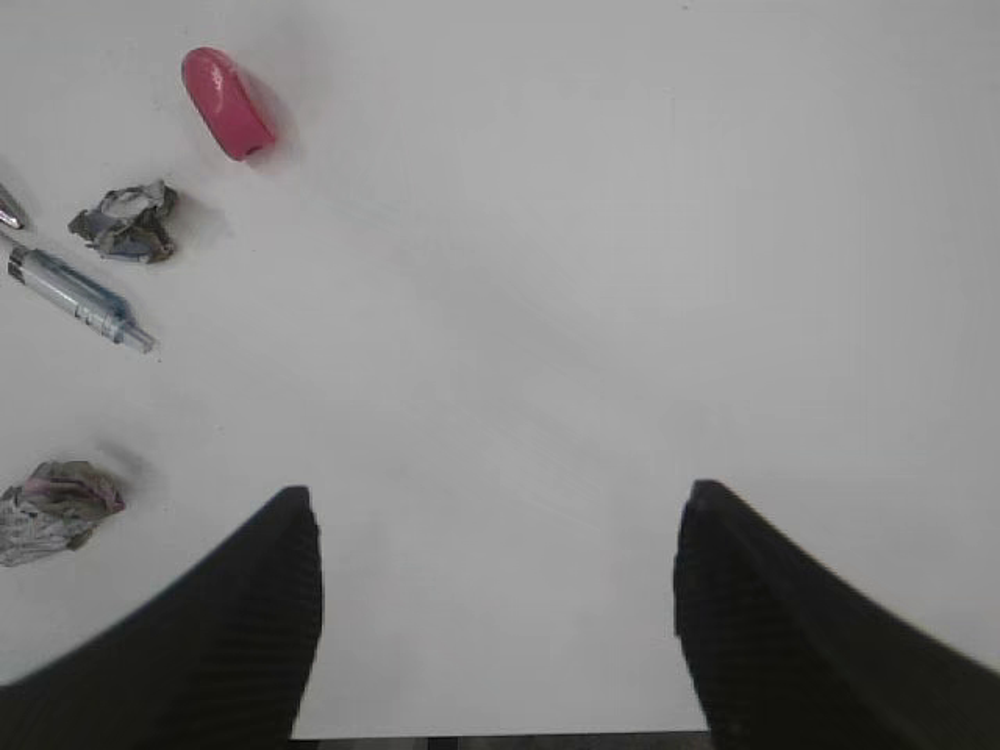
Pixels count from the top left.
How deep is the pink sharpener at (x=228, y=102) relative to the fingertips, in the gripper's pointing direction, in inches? 7.8
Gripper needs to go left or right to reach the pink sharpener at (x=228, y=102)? left
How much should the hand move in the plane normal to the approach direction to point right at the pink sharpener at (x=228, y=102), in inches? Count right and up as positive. [-3.7, 1.5]
